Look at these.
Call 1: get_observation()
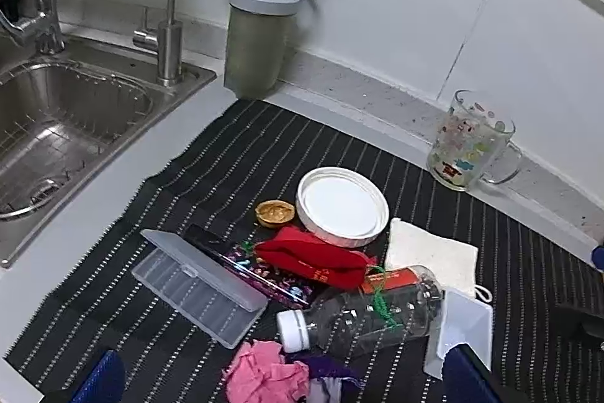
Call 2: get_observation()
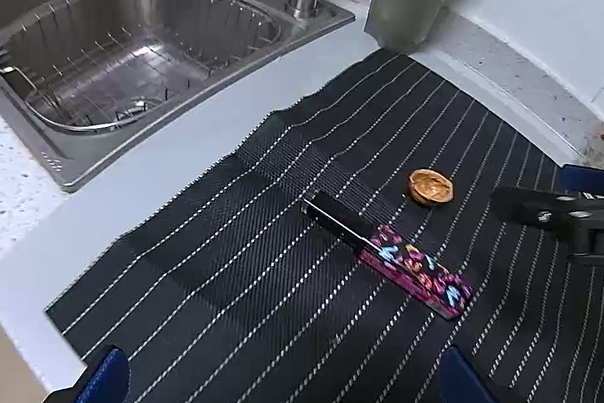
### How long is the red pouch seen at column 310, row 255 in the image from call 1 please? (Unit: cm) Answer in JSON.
{"estimate_cm": 8.0}

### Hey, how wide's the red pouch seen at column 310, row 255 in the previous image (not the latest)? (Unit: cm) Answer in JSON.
{"estimate_cm": 3.3}

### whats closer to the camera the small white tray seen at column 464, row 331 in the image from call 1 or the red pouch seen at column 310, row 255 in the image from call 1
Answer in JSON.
{"estimate": "red pouch"}

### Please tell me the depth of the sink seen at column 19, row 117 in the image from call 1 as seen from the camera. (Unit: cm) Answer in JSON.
{"estimate_cm": 52.6}

